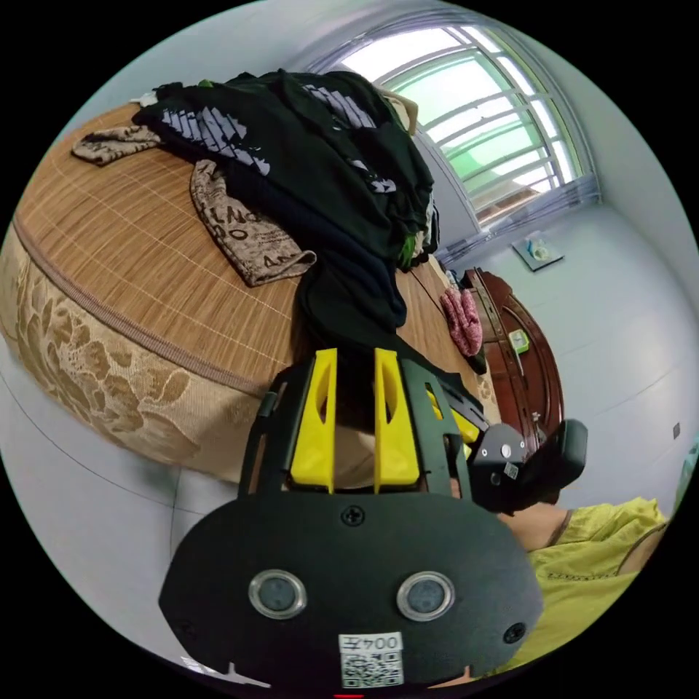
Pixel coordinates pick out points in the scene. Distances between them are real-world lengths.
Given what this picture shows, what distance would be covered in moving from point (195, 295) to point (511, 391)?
7.062 ft

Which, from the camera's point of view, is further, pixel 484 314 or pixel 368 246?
pixel 484 314

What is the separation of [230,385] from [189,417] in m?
0.072

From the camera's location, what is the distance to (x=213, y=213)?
27.2cm

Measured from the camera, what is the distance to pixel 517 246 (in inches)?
88.30

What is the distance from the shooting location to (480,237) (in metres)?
2.464

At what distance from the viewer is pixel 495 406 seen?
1.479 m

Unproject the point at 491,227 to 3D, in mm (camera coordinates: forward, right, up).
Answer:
(2358, 2130, 1967)

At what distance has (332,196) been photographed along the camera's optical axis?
394mm

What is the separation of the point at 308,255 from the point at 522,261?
130.24 inches

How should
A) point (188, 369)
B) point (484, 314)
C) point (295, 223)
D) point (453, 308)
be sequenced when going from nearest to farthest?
point (188, 369) < point (295, 223) < point (453, 308) < point (484, 314)

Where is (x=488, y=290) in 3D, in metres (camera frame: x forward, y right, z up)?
(2.252, 1.775, 0.846)

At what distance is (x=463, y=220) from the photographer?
2.347 metres

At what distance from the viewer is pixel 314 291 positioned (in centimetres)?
40.5

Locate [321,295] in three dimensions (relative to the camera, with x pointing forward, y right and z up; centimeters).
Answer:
(41.8, -6.4, 12.7)

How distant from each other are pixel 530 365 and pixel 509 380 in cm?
37.0

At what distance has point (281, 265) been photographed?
359 millimetres

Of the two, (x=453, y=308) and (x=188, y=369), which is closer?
(x=188, y=369)

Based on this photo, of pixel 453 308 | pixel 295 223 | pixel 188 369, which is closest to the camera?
pixel 188 369

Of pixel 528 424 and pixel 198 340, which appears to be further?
pixel 528 424

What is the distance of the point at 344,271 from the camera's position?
482 millimetres

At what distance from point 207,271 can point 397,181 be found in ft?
1.873

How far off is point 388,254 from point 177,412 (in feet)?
2.099
